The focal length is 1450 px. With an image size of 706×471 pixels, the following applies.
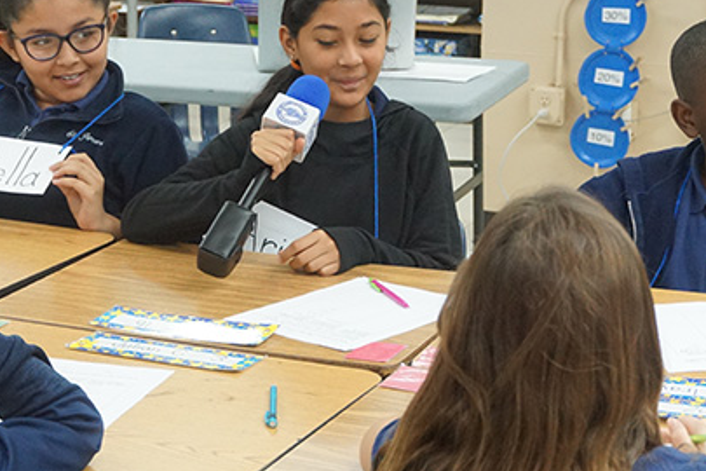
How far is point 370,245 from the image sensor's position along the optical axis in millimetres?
2353

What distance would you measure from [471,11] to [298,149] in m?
4.66

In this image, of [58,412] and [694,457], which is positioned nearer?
[694,457]

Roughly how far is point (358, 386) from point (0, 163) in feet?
3.07

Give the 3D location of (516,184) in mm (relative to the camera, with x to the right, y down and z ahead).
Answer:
(544, -170, 4869)

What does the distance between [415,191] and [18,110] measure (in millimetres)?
759

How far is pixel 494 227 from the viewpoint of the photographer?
1228mm

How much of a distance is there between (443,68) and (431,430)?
8.81 ft

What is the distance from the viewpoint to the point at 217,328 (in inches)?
80.3

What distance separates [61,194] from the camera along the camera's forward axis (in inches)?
106

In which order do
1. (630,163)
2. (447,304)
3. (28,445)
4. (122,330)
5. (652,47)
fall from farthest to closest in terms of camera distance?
(652,47) > (630,163) > (122,330) > (28,445) > (447,304)

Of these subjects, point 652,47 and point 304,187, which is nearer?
point 304,187

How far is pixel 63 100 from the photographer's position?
263cm

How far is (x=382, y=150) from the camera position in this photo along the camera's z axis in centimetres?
251

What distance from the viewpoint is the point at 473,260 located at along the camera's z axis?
121 cm

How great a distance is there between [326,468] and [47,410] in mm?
314

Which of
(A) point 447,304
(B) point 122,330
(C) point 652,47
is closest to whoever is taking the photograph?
(A) point 447,304

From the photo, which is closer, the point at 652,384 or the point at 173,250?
the point at 652,384

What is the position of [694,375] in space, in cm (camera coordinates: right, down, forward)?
(43, 18, 184)

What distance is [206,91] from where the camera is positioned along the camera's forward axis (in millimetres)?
3589

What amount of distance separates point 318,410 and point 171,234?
0.77 m

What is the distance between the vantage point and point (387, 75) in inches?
147

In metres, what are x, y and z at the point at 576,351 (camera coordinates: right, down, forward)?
(0.18, 0.09, 1.19)
